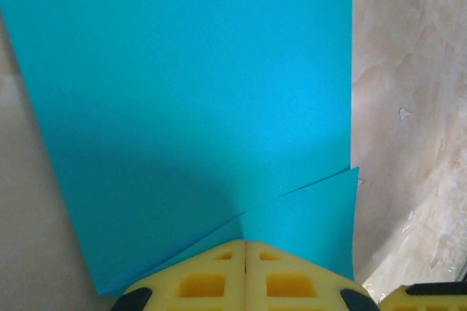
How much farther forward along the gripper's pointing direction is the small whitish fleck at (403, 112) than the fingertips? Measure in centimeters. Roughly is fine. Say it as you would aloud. Eight centimetres
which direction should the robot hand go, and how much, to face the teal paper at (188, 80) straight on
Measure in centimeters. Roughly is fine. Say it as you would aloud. One centimetre left and five centimetres up
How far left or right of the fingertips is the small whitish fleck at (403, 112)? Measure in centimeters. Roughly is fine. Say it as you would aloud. Eight centimetres right
